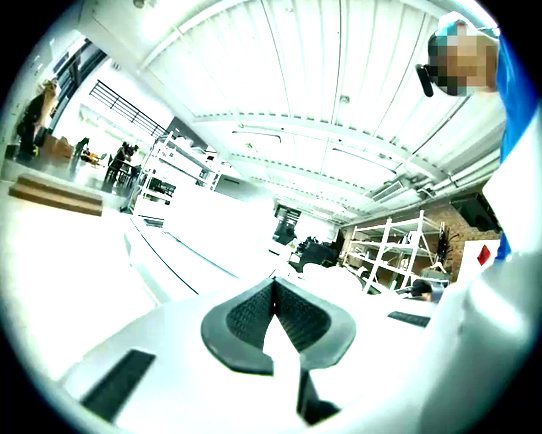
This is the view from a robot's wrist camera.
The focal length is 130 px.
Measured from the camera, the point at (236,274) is 0.40 m away.
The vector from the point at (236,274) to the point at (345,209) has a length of 4.79 m.
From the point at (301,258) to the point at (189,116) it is 4.20 m.
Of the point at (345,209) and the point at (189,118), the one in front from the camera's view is the point at (189,118).
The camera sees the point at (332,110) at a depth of 1.49 m.
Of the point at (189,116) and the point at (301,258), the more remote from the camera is the point at (189,116).
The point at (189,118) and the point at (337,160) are 3.83 m apart.
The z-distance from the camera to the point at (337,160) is 2.63 m.
